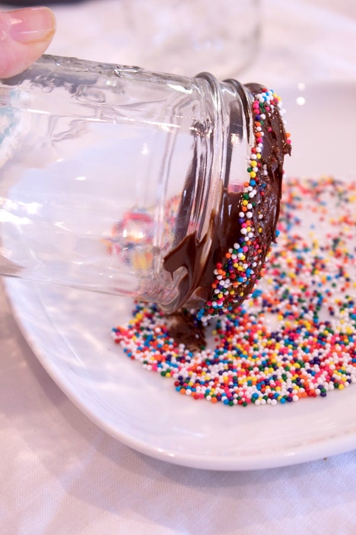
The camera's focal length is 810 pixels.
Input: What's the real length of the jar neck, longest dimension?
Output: 6.6 cm
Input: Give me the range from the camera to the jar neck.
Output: 22.9 cm
